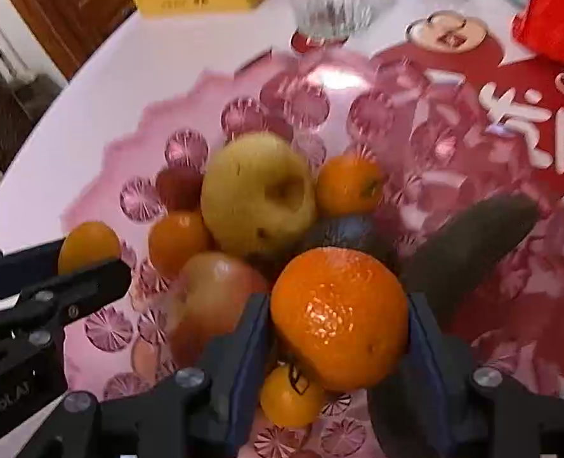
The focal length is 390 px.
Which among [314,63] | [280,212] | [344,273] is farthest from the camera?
[314,63]

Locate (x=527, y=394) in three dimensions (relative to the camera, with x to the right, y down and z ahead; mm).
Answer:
(51, 37, 65)

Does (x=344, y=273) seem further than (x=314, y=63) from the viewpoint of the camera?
No

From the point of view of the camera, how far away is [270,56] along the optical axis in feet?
0.761

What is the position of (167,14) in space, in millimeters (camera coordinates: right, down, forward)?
(-154, -264, 422)

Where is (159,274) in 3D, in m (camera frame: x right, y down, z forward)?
(-0.078, 0.029, 0.236)

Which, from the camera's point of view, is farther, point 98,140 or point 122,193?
point 98,140

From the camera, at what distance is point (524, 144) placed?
0.162m

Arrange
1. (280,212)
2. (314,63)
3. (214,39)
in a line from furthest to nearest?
(214,39), (314,63), (280,212)

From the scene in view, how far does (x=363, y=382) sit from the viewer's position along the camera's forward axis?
99 millimetres

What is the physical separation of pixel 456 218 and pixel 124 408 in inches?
6.01

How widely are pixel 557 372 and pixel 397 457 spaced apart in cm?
11.8

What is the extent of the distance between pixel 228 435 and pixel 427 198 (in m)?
0.179

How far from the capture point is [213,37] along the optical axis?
37.3 cm

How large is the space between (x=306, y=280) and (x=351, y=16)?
11.96 inches

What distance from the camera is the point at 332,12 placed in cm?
31.7

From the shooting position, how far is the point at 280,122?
0.246 metres

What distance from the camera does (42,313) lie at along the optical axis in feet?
0.354

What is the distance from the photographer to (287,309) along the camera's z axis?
0.351 feet

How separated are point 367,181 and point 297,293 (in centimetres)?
11.2

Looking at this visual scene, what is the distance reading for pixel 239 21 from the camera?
37.7 cm

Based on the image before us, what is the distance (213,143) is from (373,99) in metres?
0.107
